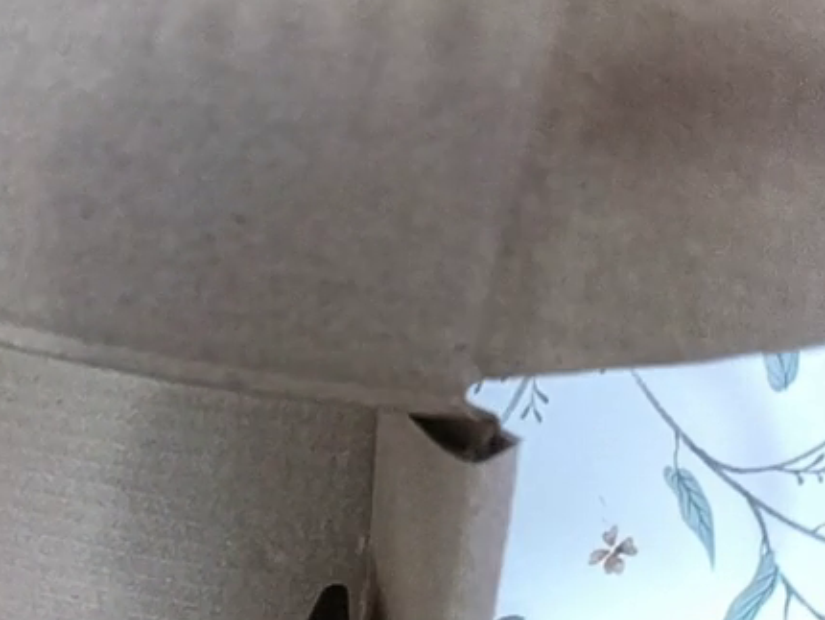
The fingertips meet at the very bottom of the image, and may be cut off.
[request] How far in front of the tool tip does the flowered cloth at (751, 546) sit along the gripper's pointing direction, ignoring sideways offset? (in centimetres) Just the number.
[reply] 2.4
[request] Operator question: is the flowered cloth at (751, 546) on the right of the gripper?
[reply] Yes
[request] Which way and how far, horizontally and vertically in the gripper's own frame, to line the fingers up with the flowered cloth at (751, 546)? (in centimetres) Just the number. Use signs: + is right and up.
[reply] (8.4, -2.2)
